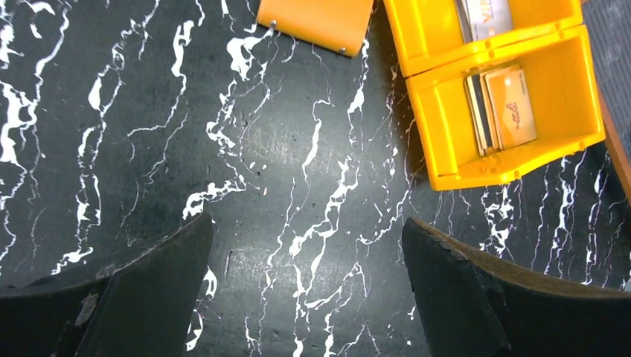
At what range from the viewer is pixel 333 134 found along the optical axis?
33.2 cm

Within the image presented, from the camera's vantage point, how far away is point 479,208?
1.264ft

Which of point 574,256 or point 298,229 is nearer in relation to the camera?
point 298,229

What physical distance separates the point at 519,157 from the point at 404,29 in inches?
6.97

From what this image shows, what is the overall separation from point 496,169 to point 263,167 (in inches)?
9.02

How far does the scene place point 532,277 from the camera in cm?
7.7

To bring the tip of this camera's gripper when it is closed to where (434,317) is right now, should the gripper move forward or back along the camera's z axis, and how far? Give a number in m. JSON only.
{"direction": "back", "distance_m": 0.040}

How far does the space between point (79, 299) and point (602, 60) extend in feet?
1.990

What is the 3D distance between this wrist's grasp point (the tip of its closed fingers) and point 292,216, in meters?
0.175

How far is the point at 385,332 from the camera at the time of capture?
35.7cm

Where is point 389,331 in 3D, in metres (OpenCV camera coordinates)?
(0.089, 0.168, 0.358)

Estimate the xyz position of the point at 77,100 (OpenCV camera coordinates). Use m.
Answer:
(-0.197, -0.069, 0.270)

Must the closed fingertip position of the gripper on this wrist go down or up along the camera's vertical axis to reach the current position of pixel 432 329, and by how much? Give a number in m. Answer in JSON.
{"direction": "down", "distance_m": 0.034}

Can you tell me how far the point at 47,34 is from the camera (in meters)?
0.262

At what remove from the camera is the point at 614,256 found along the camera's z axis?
1.478 ft

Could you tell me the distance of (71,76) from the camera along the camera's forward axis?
268mm

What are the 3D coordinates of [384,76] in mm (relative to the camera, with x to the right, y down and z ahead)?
(80, -113, 345)

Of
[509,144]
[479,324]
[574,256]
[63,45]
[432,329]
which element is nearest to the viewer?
[479,324]

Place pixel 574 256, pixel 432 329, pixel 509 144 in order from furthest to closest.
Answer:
pixel 574 256, pixel 509 144, pixel 432 329

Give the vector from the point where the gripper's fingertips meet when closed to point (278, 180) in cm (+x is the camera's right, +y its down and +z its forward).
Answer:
(-2.8, -1.9, 16.9)

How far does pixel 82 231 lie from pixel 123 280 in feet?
0.811

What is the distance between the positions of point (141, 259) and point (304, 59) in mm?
276

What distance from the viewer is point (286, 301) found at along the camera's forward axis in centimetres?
32.5

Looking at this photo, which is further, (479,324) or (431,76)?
(431,76)

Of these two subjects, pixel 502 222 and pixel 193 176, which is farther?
pixel 502 222

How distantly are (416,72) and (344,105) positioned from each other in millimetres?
76

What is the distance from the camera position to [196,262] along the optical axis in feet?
0.423
